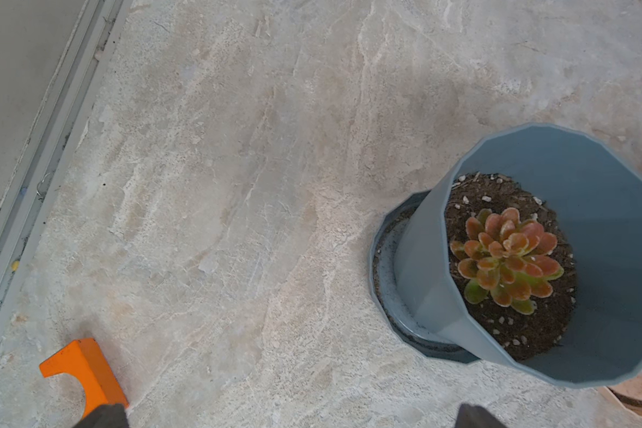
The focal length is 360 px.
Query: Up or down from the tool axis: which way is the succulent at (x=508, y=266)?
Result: In the gripper frame, the vertical direction toward the succulent at (x=508, y=266) is down.
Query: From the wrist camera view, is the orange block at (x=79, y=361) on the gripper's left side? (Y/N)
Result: Y
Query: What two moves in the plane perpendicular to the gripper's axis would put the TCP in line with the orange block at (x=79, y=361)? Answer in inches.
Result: To line the gripper up with the orange block at (x=79, y=361) in its own frame, it should move 6 inches to the left and 5 inches down.
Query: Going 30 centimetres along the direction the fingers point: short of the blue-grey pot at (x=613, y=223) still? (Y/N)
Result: N
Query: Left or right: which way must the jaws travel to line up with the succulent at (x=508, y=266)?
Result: Hmm, right.
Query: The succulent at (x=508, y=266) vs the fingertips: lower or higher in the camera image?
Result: The succulent at (x=508, y=266) is higher in the camera image.
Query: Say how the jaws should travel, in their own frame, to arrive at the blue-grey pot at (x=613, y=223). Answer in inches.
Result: The gripper should go 8 inches to the right, 1 inch down and 6 inches forward.
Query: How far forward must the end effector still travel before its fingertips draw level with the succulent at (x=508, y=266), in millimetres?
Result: Approximately 128 millimetres.
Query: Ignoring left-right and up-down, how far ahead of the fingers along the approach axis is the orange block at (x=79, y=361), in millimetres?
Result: Around 124 millimetres to go.
